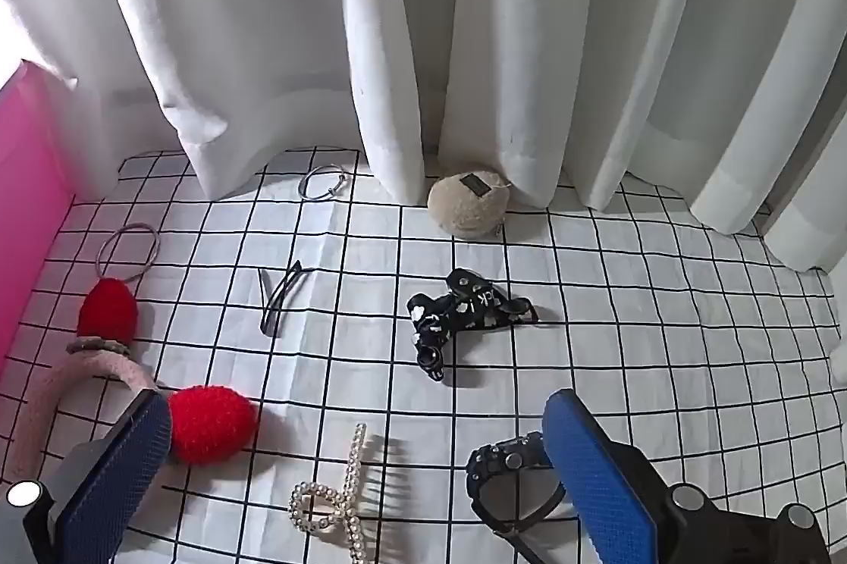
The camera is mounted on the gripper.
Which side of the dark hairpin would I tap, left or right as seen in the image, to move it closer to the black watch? left
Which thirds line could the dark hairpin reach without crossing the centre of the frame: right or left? left
